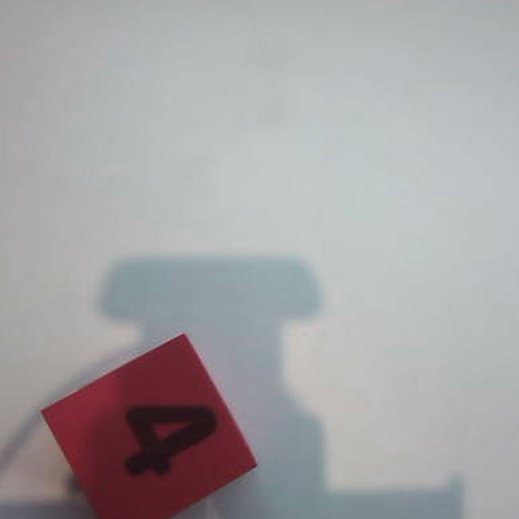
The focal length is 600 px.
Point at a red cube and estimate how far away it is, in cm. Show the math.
Location: (150, 438)
Edge pixels: (78, 479), (221, 399)
Size in the image = sqrt((221 - 78)^2 + (479 - 399)^2) = 164 px
True size: about 5.1 cm
Depth = focal length * true size / size in the image = 600 * 5.1 / 164 = 18.7 cm
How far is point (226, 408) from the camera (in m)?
0.198
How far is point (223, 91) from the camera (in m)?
0.266
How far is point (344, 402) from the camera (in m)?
0.252
